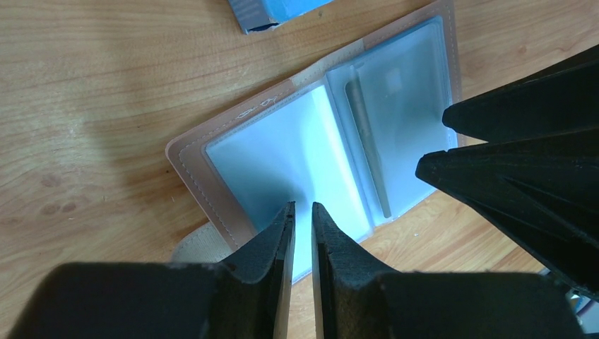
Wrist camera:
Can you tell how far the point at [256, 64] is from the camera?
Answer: 12.7 centimeters.
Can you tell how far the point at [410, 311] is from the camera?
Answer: 3.0 centimeters.
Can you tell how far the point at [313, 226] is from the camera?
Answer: 11.5 centimeters.
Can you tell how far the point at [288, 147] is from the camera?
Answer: 14.0 centimeters.
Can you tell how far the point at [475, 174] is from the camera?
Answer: 12.3 centimeters.
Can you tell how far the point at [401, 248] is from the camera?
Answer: 21.2 centimeters.
